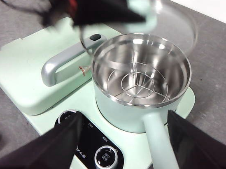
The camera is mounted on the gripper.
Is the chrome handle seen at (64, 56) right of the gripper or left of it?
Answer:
Left.
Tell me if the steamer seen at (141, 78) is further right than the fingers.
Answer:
Yep.
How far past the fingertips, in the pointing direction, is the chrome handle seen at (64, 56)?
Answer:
About 20cm.
